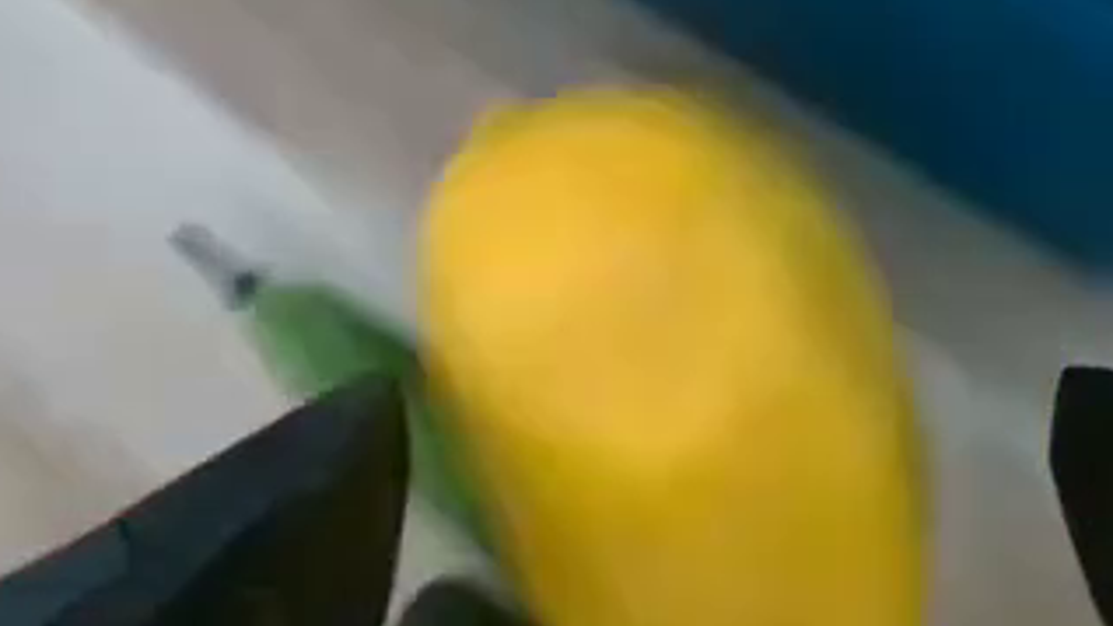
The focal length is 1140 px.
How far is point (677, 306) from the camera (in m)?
0.095
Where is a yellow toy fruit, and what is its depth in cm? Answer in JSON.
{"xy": [666, 400], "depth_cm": 9.3}
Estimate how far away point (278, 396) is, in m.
0.149
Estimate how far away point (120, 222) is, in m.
0.159
